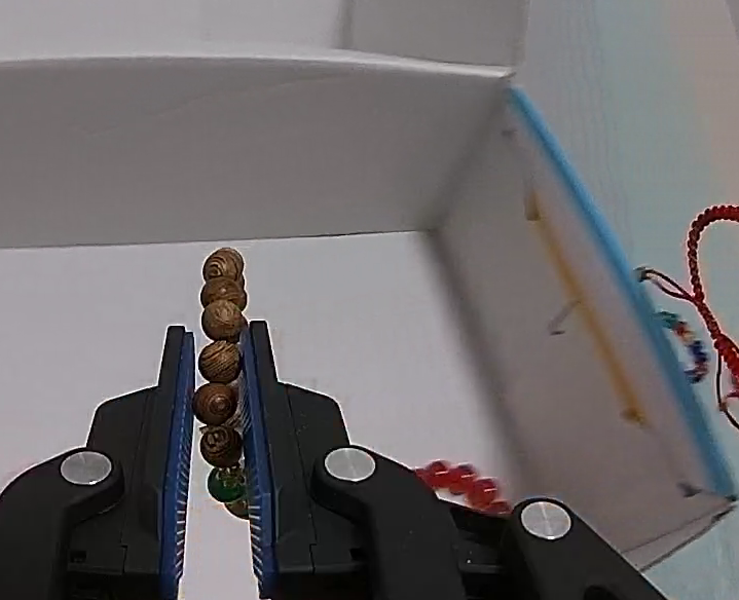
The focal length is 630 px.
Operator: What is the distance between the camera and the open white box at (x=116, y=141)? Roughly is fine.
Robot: I'd say 10 in.
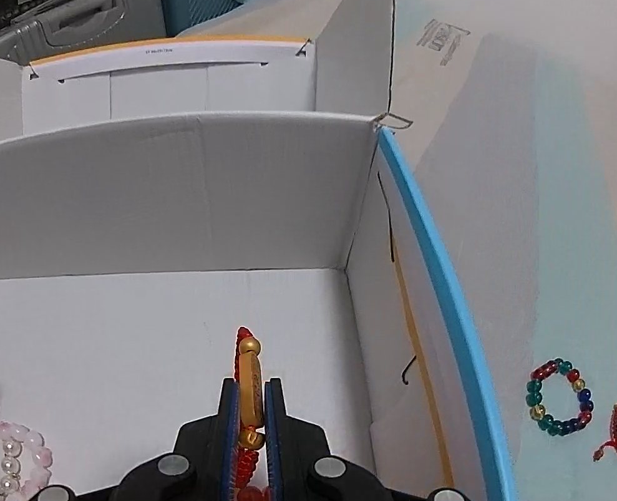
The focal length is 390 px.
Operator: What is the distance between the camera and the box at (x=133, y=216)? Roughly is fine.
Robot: I'd say 8 in.
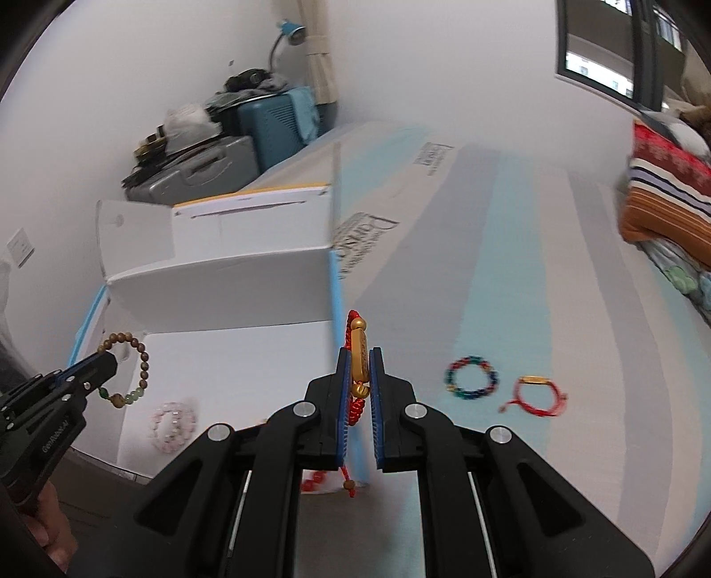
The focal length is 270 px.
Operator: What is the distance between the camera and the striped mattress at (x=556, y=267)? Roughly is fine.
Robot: I'd say 18 in.
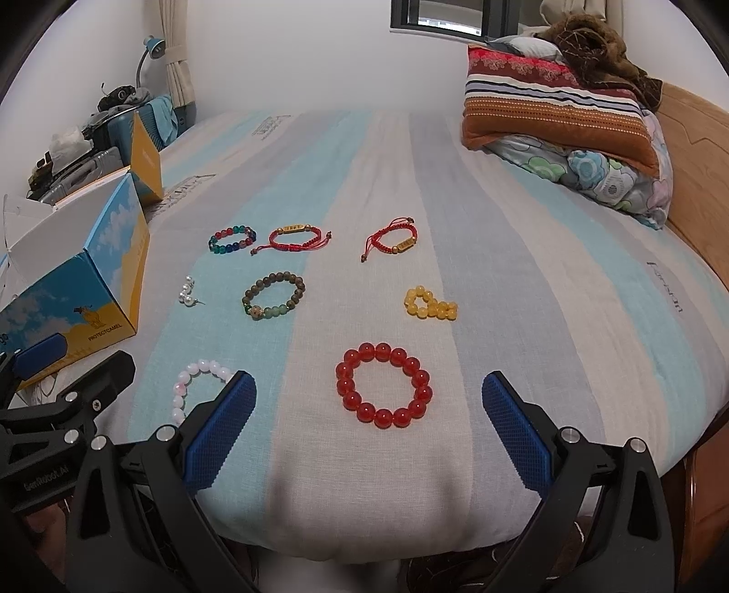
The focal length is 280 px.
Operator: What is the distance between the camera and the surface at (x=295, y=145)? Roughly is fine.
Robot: I'd say 28 in.
